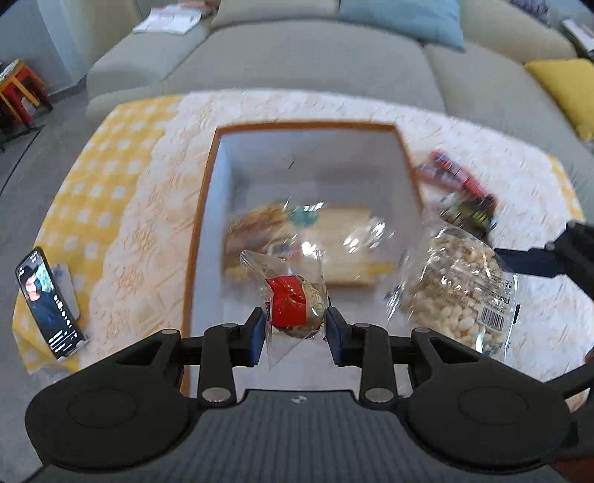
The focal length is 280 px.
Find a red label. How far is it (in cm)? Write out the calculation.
Location: (289, 305)
Opposite edges: (284, 276), (290, 326)
Apparent span = √((290 − 284)² + (326 − 276)²) = 50 px
True span ≈ 2.5 cm
Distance = focal length × true span ÷ apparent span = 280 × 2.5 ÷ 50 = 14.0 cm
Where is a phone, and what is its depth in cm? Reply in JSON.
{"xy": [71, 336], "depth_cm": 27.1}
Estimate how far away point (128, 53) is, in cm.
55.7
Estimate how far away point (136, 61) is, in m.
0.553
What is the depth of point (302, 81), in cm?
52.6
